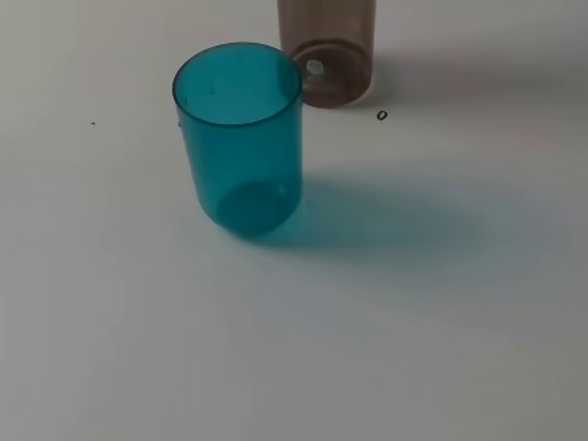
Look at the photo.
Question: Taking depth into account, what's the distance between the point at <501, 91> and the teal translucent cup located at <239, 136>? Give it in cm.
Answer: 22.3 centimetres.

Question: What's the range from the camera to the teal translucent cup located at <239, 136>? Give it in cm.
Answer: 39.8 centimetres.

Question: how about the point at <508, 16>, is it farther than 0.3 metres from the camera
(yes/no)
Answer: Yes.

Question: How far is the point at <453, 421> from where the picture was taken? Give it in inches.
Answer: 15.6 inches.

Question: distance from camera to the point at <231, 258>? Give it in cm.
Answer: 46.1 centimetres.

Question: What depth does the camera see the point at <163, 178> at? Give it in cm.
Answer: 50.2 centimetres.

